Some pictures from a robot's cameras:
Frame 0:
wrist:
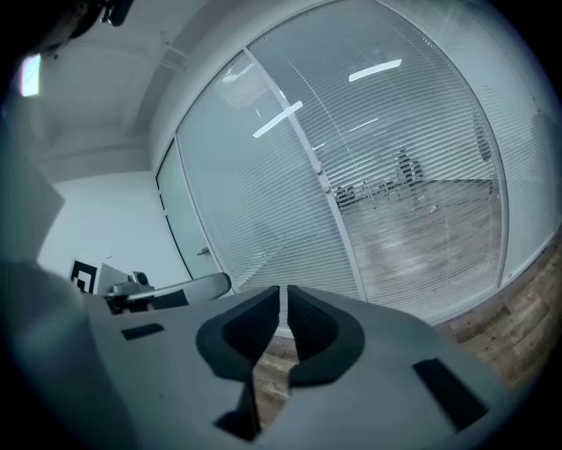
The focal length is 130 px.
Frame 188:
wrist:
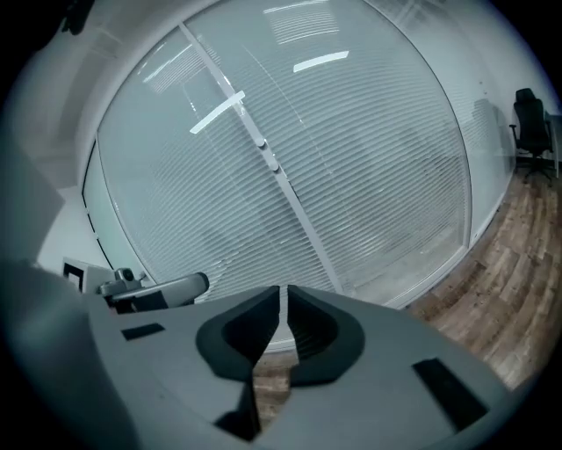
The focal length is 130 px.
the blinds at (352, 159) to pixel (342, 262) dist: 458mm
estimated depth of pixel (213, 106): 434mm
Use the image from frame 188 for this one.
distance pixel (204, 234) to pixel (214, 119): 539mm
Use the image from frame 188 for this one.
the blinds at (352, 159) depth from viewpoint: 459mm
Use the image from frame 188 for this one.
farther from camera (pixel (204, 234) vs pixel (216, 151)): Pixel (204, 234)
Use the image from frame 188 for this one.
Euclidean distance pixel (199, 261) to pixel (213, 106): 782mm
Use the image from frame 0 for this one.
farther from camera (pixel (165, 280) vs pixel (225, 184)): Pixel (165, 280)
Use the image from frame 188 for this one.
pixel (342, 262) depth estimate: 583mm
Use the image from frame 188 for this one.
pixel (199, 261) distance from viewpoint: 665mm
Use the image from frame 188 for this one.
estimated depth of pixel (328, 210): 521mm
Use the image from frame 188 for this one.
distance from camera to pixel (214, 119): 451mm
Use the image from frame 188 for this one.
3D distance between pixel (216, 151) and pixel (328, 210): 536mm
